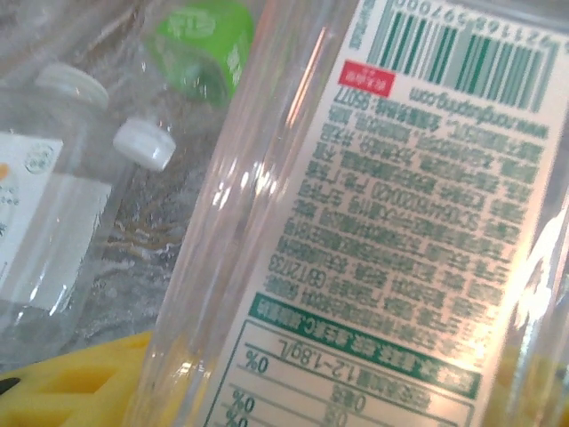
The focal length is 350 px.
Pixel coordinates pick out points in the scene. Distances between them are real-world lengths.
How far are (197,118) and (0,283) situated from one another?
0.489 feet

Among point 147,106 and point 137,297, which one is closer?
point 137,297

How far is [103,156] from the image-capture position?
0.24 meters

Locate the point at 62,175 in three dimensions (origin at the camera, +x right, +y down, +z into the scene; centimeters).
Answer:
(-11.6, -2.0, 17.8)

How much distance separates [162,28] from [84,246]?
141 mm

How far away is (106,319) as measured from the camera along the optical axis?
0.673 feet

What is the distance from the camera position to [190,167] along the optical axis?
0.770ft

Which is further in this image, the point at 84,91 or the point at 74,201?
the point at 84,91

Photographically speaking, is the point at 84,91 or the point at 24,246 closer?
the point at 24,246

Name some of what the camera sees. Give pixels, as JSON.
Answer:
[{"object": "clear bottle", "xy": [374, 222]}]

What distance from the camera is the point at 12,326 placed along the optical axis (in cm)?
20.5

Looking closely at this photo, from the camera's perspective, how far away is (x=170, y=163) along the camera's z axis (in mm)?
236

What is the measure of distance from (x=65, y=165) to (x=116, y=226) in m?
0.06

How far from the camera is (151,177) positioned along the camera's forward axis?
9.19 inches

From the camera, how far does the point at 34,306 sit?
0.683ft

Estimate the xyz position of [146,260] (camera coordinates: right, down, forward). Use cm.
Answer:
(-8.8, 2.9, 21.6)

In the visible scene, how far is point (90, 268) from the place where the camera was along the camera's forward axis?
0.705 ft
